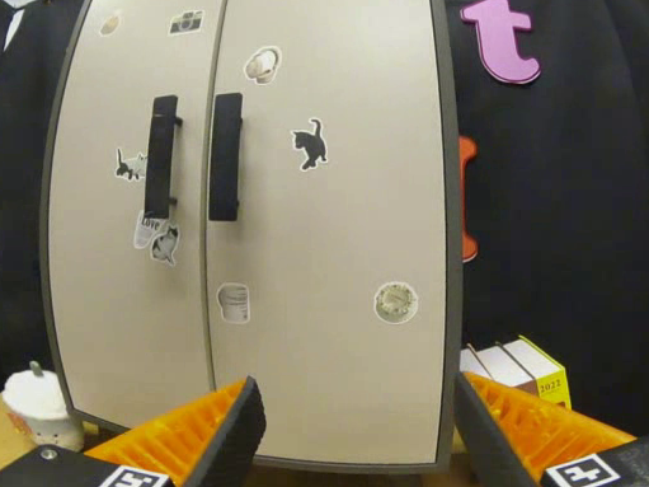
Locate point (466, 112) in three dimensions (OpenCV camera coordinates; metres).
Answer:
(0.310, -0.317, 0.797)

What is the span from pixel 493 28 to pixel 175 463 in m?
1.02

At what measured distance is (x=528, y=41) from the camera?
2.494 feet

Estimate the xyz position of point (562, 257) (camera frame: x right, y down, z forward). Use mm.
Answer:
(510, 50, 771)

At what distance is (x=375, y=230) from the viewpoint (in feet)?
1.30

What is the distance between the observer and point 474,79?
788 mm

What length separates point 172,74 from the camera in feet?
1.37

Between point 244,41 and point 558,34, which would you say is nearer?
point 244,41

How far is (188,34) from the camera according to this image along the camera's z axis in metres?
0.41

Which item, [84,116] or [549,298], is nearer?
[84,116]

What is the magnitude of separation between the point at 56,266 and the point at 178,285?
20.0 centimetres

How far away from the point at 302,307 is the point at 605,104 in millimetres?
856

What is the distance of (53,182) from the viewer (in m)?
0.45

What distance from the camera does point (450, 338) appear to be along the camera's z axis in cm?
39.6

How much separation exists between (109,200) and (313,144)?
0.853 ft

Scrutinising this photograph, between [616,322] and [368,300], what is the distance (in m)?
0.71

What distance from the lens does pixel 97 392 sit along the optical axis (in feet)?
1.52

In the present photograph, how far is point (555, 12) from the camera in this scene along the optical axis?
746 mm

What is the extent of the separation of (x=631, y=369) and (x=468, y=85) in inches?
34.06

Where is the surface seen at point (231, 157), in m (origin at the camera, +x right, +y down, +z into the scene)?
(-0.090, -0.092, 0.376)

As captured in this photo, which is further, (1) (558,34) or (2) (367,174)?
(1) (558,34)
